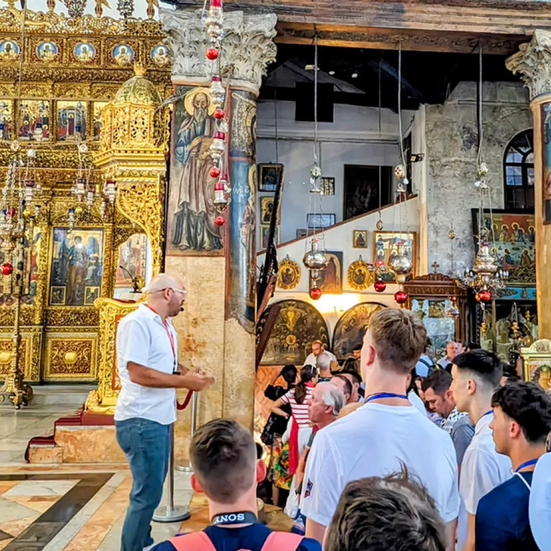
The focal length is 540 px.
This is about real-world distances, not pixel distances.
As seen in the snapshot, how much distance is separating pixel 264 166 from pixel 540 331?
437 inches

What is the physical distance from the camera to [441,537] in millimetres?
995

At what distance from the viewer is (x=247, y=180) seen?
8271 mm

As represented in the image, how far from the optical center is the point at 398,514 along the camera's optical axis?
3.16 feet

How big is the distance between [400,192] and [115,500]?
1183 centimetres

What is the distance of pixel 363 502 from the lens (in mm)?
993

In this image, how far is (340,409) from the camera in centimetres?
335

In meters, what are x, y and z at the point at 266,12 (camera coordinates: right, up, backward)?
(-0.13, 4.13, -8.62)

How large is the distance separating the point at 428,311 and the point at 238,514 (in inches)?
502

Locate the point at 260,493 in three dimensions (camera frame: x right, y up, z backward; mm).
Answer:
(-153, -2275, -5559)

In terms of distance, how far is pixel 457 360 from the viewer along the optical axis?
295 cm

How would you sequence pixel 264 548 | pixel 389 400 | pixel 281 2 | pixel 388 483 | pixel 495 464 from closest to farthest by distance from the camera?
1. pixel 388 483
2. pixel 264 548
3. pixel 389 400
4. pixel 495 464
5. pixel 281 2

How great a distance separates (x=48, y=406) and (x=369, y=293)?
871 cm

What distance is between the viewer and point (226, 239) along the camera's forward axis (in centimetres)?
806

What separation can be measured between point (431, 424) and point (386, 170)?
57.1 ft

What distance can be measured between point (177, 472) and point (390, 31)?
7654mm

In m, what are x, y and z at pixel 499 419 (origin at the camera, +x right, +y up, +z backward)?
(0.94, -0.60, -2.21)

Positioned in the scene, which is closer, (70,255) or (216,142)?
(216,142)

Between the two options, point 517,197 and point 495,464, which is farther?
point 517,197

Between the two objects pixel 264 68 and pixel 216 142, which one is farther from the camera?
pixel 264 68

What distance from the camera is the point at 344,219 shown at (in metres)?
18.1

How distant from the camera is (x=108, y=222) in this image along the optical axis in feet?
48.7

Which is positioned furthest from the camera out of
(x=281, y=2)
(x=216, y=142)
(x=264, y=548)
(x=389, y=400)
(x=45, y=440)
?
(x=281, y=2)
